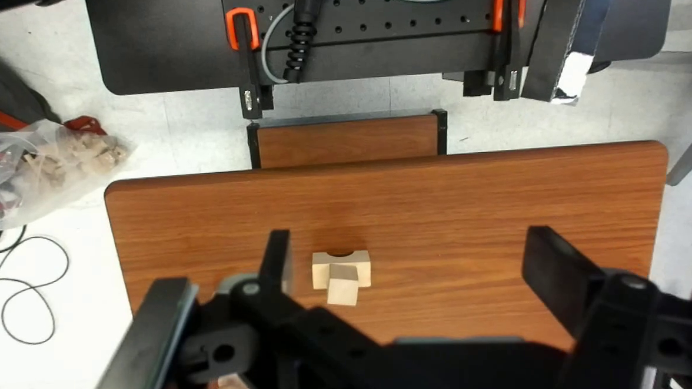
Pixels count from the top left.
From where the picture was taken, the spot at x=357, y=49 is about 0.44 m away.
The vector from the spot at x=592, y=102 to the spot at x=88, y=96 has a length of 1.36 m.
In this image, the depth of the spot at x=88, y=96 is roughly 1.14 m.
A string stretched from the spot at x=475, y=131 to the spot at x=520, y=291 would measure 0.79 m.
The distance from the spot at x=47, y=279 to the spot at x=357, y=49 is 1.33 m.
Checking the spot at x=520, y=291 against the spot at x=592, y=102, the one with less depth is the spot at x=520, y=291.
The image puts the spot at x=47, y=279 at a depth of 1.31 m.
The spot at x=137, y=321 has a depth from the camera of 0.10 m.
